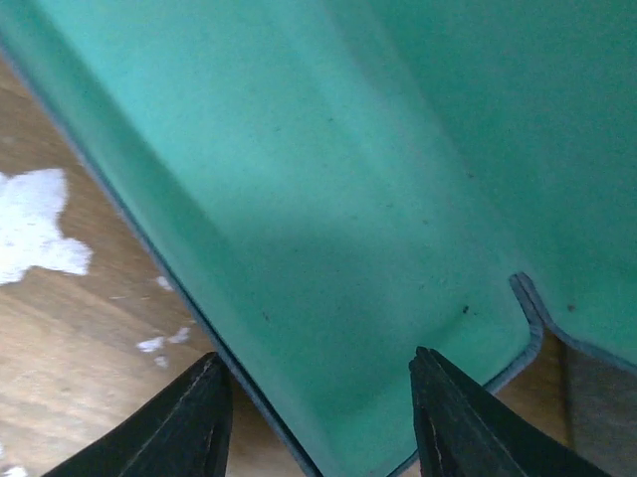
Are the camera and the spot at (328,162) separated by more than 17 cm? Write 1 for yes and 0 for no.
0
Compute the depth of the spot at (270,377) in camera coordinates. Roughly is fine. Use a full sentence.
The distance from the camera to the spot at (270,377) is 10 cm.
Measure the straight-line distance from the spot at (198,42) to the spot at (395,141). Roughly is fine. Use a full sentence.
Measured point to point, the spot at (198,42) and the spot at (395,141) are 6 cm apart.
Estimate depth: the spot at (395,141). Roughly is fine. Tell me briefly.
The depth at the spot at (395,141) is 10 cm.
